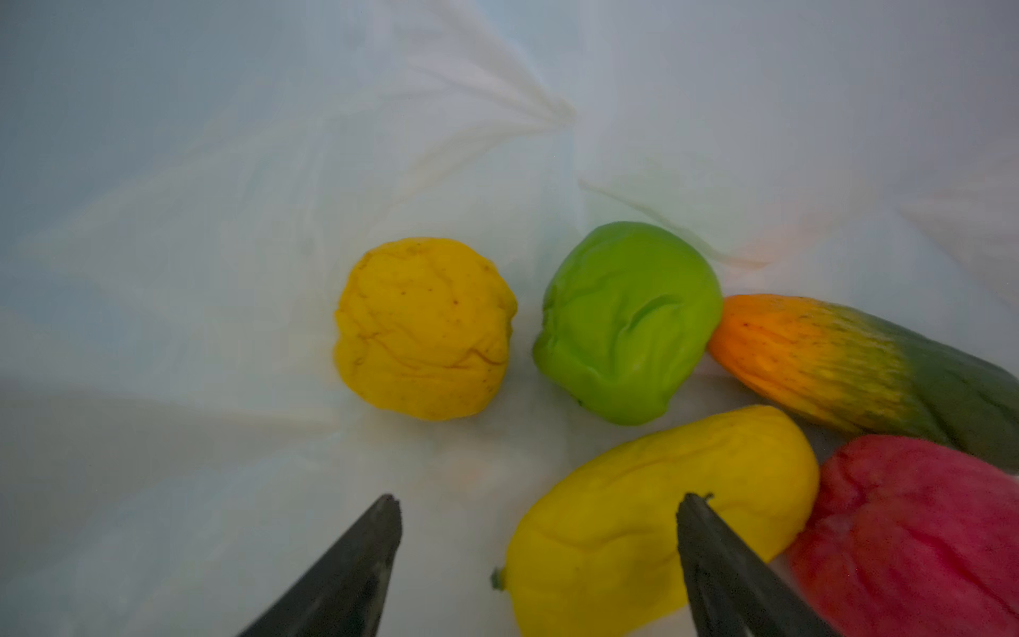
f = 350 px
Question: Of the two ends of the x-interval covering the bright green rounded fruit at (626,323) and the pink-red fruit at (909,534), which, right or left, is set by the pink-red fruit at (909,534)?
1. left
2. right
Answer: 2

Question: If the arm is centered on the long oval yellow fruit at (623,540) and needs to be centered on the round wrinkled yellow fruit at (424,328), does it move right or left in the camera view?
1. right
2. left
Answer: 2

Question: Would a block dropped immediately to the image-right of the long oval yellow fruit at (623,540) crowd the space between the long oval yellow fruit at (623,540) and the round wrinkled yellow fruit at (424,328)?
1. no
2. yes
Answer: 1

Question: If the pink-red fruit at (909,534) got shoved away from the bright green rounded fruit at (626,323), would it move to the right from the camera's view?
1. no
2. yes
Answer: 2

